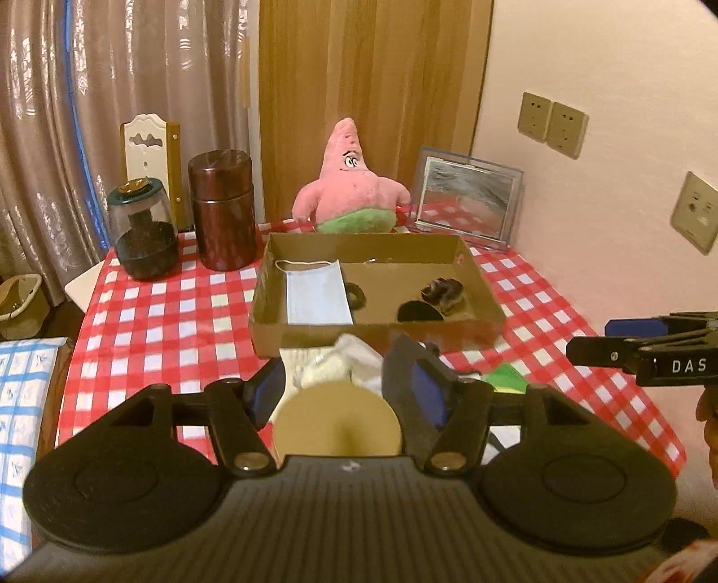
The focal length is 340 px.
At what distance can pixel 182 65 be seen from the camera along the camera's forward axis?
102.9 cm

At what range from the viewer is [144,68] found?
3.145 ft

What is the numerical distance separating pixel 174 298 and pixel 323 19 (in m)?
0.562

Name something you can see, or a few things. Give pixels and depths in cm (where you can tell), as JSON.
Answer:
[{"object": "brown canister", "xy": [222, 209], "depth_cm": 49.8}, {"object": "white sock", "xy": [334, 363], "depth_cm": 34.1}, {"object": "tan round disc", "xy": [337, 424], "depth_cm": 22.5}, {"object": "dark-based glass jar", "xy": [144, 229]}, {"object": "red-and-white checked tablecloth", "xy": [148, 305], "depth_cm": 47.7}, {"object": "dark hair tie", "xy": [357, 296]}]

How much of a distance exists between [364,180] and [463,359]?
34.6 cm

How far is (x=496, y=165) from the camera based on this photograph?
23.43 inches

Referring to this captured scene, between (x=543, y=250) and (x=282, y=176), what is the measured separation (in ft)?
1.824

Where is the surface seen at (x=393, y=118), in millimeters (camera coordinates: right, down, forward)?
(92, -351, 644)

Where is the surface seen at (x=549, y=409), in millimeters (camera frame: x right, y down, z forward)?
(58, 37, 80)

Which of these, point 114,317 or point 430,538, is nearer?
point 430,538

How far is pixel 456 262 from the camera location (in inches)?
23.08

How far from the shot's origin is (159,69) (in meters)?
1.007

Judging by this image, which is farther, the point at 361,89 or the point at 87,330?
the point at 361,89

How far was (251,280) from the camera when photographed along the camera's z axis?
0.550 metres

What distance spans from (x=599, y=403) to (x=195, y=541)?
525 mm

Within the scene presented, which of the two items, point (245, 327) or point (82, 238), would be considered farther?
point (82, 238)

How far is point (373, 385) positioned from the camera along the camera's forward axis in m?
0.331

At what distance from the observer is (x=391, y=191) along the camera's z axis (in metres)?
0.615
